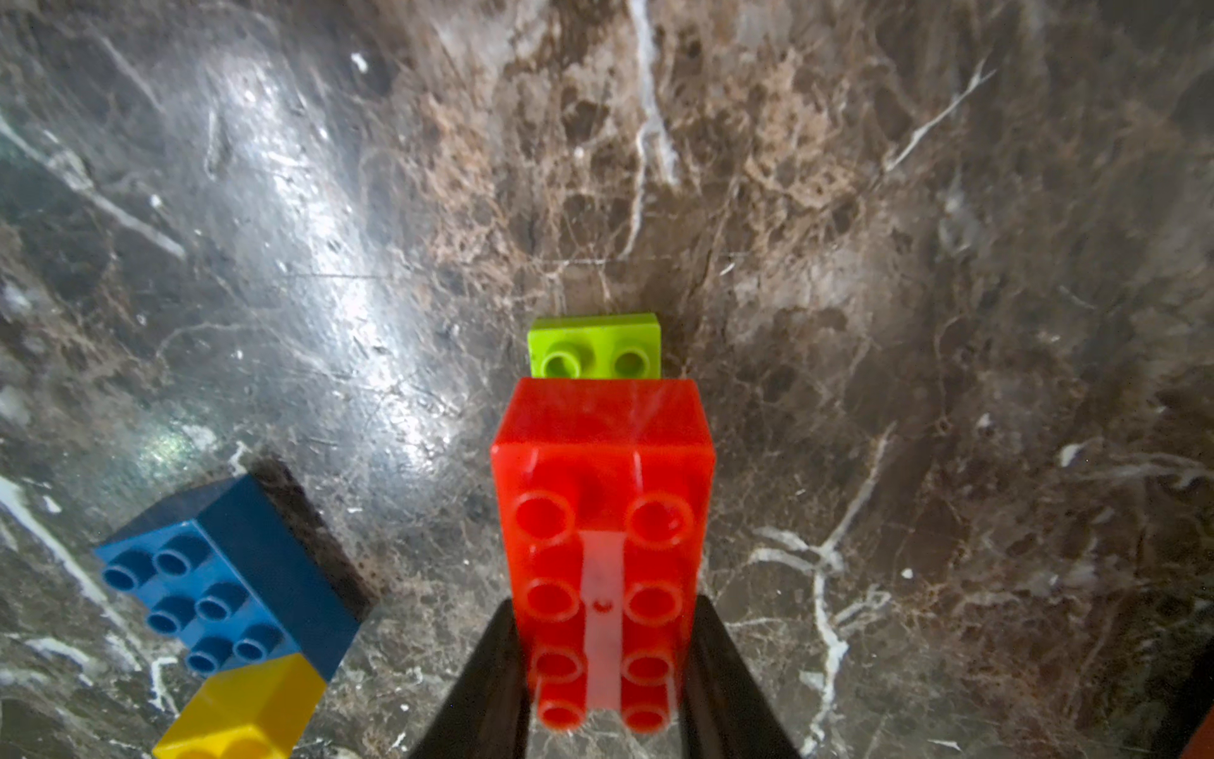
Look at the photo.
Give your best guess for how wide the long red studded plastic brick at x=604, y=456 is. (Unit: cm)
Approximately 3.2 cm
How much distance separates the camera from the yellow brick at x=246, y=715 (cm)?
Approximately 11.3 cm
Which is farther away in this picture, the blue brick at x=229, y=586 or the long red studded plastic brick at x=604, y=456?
The blue brick
